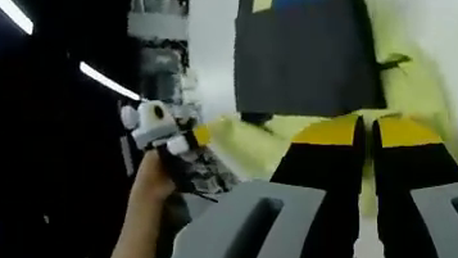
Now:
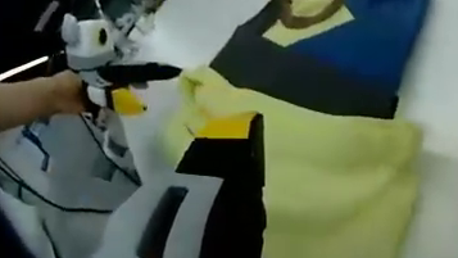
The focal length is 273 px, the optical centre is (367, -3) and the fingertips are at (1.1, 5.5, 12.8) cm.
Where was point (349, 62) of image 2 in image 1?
out of view
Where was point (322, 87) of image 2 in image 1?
[310, 21]
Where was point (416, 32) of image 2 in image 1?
out of view
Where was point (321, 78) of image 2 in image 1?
[304, 13]
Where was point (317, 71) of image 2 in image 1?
[300, 9]
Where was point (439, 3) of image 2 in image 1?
out of view
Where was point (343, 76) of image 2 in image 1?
out of view
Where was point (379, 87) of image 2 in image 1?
out of view
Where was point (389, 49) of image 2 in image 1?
out of view
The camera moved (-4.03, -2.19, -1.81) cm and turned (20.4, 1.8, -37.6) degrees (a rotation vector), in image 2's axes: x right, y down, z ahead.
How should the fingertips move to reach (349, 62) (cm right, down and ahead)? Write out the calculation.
Same point in image 1: out of view, so can't triangulate
Depth ≈ 22.0 cm
Right of the camera = (x - centre x) * depth / focal length = (349 - 367) * 22.0 / 273 = -1.5 cm
Down from the camera = (y - centre y) * depth / focal length = (62 - (-3)) * 22.0 / 273 = 5.2 cm
From the fingertips = (right, down, depth) - fingertips = (-1.5, 5.2, 22.0) - (1.1, 5.5, 12.8) = (-2.6, -0.3, 9.2) cm
Would the fingertips close on that exact spot? no
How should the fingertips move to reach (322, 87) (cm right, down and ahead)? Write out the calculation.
Same point in image 1: (310, 21)
Lens distortion: small
With the camera's turn undone = (310, 21) rotated by (-20.4, -1.8, 37.6) degrees = (262, 71)
Parallax in x = 262 - 322 = -60 px
Pixels from centre = 262 - 367 = -105 px
Depth = (focal length * move right - pixels from centre * move ahead) / parallax = (273 * (-4.03) - (-105) * (-1.81)) / (-60) = (-1100.19 - 190.05) / (-60) = -1290.24 / (-60) = 21.5 cm
Right of the camera ≈ -3.7 cm
Down from the camera ≈ 7.5 cm
From the fingertips = (right, down, depth) - fingertips = (-3.7, 7.5, 21.5) - (1.1, 5.5, 12.8) = (-4.8, 2.0, 8.7) cm
Would the fingertips close on that exact spot? no
